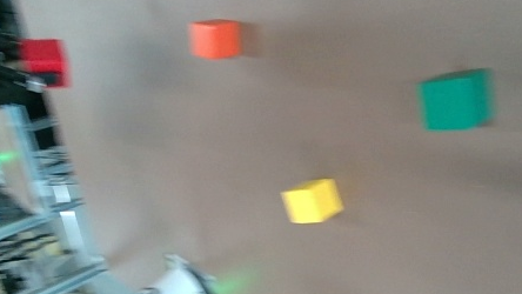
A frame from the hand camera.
[request] Suppose the blue block seen at (456, 102) gets flicked horizontally so it leaves the picture as soon as possible. Does it go left or right? Answer in JSON.
[reply] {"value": "right"}
[request] If a laser pointer held at the blue block seen at (456, 102) put its dot on the red block seen at (216, 38), in which direction across the image was it shining, right or left? Answer in JSON.
[reply] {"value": "left"}
[request] In pixel coordinates where y counts downward from the top row, which of the red block seen at (216, 38) or the blue block seen at (456, 102) has the smaller y value? Answer in JSON.
[reply] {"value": "the red block"}
[request] Moving straight at a fixed speed, which of the blue block seen at (456, 102) or the red block seen at (216, 38) would take the camera fewer seconds to touch? Answer in JSON.
[reply] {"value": "the blue block"}
[request] If this scene were split into depth-ordered layers for compositing, would the layer for the red block seen at (216, 38) sit below the layer for the blue block seen at (456, 102)? Answer in JSON.
[reply] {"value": "yes"}
